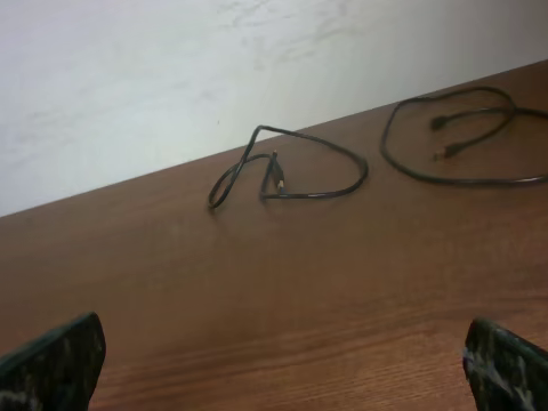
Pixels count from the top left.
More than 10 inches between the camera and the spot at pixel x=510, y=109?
yes

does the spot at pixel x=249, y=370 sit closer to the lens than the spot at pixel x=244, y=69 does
yes

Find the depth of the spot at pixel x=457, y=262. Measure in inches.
12.1 inches

